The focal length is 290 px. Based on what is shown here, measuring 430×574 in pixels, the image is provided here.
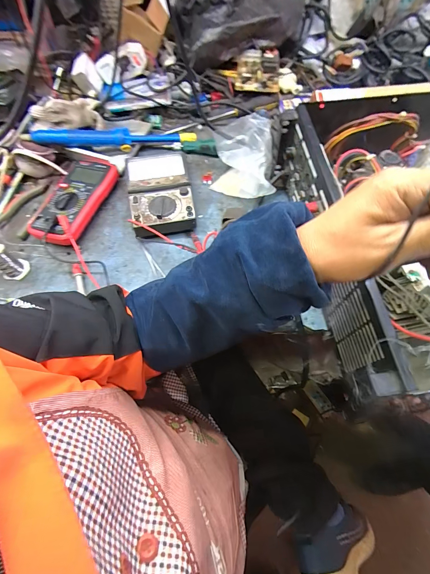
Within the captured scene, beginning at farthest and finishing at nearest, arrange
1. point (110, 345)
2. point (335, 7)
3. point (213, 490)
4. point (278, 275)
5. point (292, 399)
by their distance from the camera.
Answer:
point (292, 399) → point (335, 7) → point (213, 490) → point (110, 345) → point (278, 275)

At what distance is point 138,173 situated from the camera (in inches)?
22.40

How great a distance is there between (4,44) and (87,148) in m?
0.246

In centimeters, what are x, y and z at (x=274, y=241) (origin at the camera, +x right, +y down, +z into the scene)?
(4.9, -3.7, 23.3)

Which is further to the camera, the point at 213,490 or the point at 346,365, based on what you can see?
the point at 346,365

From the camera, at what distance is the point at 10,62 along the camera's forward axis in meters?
0.588

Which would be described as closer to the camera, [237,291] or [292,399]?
[237,291]

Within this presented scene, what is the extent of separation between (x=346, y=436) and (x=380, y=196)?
1195mm

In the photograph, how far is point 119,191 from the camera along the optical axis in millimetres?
582

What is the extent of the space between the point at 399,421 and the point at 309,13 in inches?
50.58

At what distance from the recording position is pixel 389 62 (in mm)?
675

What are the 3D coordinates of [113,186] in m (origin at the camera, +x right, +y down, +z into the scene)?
(-0.200, -0.197, 0.575)

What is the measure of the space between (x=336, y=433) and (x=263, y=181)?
1067 millimetres

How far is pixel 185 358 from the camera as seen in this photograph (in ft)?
1.118

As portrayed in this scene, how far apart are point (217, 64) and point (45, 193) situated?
0.472 m

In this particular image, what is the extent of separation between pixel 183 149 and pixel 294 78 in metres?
0.335

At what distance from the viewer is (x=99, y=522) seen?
7.40 inches

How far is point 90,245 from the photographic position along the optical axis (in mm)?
517

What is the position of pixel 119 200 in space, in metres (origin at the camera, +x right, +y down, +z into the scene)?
(-0.187, -0.169, 0.571)

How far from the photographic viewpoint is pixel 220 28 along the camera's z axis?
614 mm

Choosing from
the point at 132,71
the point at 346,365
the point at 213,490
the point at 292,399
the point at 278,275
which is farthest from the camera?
the point at 292,399

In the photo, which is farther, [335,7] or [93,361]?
[335,7]

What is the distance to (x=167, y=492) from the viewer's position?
0.249m
